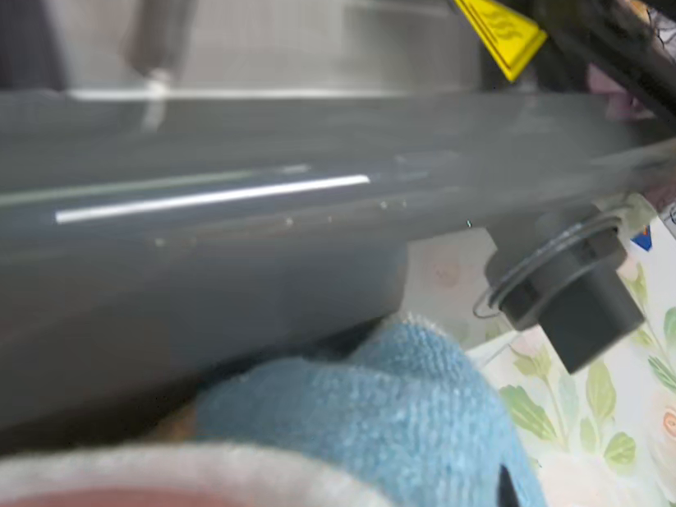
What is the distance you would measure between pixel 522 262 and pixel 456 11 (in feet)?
0.201

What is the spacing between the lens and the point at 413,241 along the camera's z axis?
9.6 cm

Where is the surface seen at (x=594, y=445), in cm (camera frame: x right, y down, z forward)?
(19.7, 13.8, 40.6)

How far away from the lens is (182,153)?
7.7 cm

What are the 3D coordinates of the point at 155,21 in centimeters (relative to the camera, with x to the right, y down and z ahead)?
(-2.7, -3.4, 9.0)

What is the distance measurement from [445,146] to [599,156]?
4.5 cm

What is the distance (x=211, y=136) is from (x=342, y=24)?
0.050 meters

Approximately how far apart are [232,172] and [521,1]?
0.315 feet

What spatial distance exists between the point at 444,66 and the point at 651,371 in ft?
1.489

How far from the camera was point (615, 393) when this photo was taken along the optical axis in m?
0.439

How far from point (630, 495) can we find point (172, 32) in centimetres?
43.9

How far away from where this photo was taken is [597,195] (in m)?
0.119

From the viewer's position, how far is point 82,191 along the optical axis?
0.235 ft

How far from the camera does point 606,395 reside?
0.434 m

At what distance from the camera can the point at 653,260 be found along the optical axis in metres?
0.545

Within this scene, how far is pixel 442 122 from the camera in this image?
9.7 centimetres

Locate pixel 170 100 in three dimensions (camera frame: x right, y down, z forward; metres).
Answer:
(-0.021, -0.020, 0.079)

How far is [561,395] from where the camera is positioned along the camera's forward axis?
41.9 centimetres
